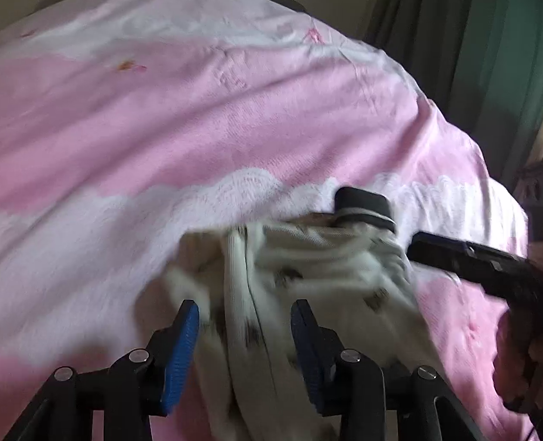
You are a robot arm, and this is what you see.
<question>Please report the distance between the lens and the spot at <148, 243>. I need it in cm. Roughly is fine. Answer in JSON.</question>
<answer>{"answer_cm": 16}</answer>
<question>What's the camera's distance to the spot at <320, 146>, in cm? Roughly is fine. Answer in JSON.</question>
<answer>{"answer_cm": 26}</answer>
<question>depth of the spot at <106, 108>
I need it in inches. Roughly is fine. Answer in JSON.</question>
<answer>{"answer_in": 9}</answer>
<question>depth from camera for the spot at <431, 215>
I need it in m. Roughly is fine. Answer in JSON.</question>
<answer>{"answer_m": 0.28}</answer>
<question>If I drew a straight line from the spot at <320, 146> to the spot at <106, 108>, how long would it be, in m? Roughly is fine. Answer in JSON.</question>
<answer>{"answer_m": 0.23}</answer>
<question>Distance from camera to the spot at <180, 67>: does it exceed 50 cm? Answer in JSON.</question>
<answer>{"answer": false}</answer>
